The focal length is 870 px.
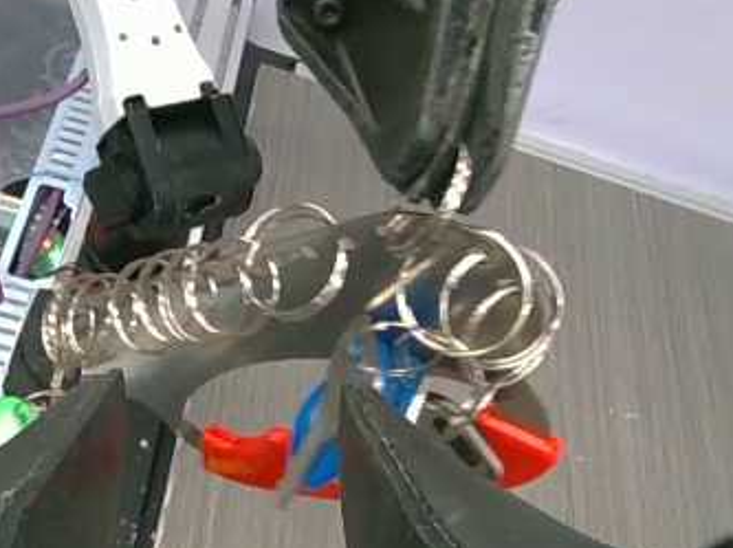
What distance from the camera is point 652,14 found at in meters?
0.763

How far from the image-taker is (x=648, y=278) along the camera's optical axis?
768mm

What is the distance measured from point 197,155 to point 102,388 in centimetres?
34.8

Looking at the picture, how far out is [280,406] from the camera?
0.563m

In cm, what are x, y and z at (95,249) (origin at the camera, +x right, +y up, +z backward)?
(-17.5, 1.6, -54.1)

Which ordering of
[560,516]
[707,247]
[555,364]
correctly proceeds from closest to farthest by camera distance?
1. [560,516]
2. [555,364]
3. [707,247]

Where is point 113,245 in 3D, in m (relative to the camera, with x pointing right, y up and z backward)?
(-0.157, 0.018, -0.521)

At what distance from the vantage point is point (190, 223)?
1.548 feet

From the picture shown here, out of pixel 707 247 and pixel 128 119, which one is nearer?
pixel 128 119

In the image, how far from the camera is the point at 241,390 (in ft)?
1.831

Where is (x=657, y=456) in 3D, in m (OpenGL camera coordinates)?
(0.211, -0.135, -0.665)

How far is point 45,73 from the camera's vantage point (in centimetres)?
63.2

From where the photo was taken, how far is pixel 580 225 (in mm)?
772

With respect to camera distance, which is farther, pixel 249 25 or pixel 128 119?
pixel 249 25

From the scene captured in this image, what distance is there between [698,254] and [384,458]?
0.763m

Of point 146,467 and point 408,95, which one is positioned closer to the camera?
point 408,95

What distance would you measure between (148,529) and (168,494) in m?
0.025

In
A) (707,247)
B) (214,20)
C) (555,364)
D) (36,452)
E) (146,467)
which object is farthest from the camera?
(707,247)

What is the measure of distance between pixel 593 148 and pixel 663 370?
268mm

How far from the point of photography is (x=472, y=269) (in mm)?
165

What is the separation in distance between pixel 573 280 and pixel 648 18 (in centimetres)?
23.3

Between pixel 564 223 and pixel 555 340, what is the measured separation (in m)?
0.124

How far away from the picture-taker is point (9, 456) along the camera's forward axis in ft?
0.328
